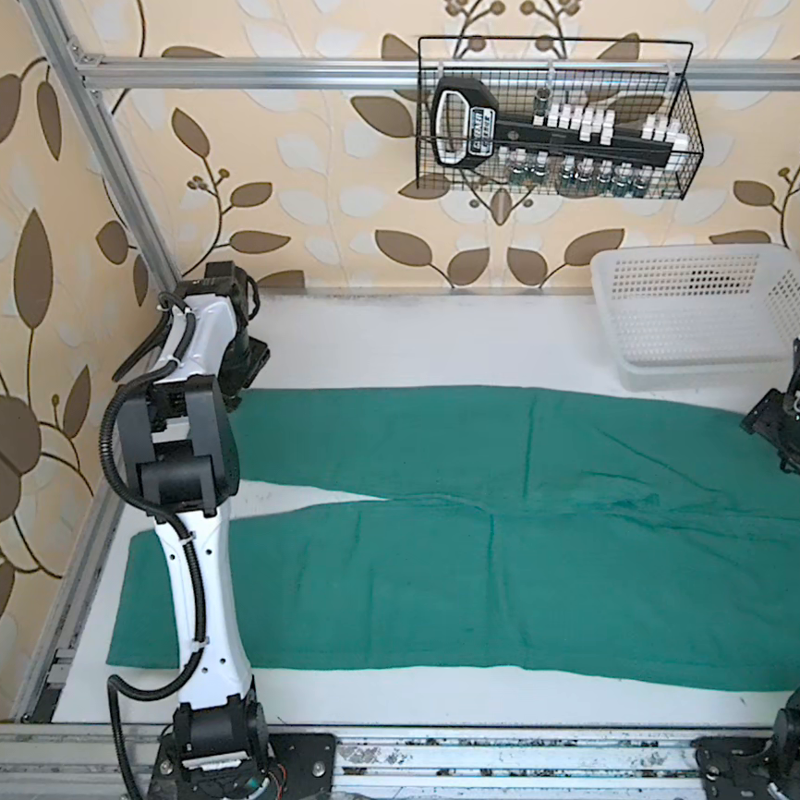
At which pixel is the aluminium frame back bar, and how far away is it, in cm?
(381, 74), 91.9 cm
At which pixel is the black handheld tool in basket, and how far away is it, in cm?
(468, 125), 86.1 cm
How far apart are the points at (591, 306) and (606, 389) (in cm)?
13.6
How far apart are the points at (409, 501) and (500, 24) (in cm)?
65.9
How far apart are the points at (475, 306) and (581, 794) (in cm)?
75.9
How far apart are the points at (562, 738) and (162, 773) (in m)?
0.449
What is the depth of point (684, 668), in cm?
83.2
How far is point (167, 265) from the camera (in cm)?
120.8
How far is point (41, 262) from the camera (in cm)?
91.2
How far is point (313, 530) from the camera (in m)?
0.942
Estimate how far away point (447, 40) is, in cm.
91.5
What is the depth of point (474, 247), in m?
1.190
